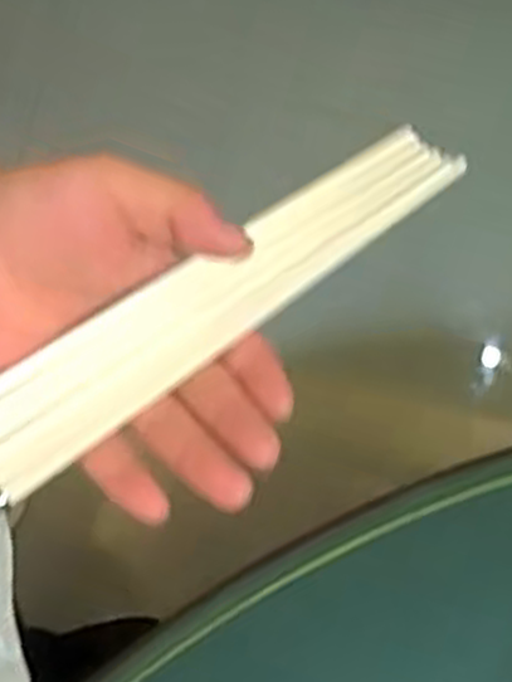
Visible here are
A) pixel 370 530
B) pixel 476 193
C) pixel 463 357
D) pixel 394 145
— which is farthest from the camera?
pixel 476 193

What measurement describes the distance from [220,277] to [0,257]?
88mm

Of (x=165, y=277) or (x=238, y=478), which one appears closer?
(x=238, y=478)

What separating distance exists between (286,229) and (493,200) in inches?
59.80

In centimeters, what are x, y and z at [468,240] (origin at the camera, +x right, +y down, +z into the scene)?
(38.7, -18.1, 183.0)

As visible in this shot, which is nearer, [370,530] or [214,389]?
[214,389]

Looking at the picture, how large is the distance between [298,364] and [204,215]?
1.356 meters

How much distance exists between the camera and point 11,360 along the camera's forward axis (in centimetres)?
38.8

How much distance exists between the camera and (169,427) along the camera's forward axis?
388 mm

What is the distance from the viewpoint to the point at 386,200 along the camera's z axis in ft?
1.408

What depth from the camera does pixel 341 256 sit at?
1.393 feet

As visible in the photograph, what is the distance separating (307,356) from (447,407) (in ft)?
0.853

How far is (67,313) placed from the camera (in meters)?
0.392

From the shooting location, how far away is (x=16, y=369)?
0.387 metres

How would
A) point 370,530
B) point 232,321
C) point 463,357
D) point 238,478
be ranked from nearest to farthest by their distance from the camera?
point 238,478
point 232,321
point 370,530
point 463,357

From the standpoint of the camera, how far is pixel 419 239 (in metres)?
1.824

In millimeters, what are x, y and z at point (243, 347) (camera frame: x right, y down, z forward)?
(-5, 3, 400)

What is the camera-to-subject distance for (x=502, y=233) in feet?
5.939

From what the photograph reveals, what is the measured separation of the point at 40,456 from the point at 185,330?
0.252 feet

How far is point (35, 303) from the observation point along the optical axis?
1.270 ft

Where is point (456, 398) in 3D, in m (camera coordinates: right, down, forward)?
(0.336, 0.097, 1.669)

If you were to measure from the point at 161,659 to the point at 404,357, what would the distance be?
44.47 inches

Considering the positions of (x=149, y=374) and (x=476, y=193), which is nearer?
(x=149, y=374)
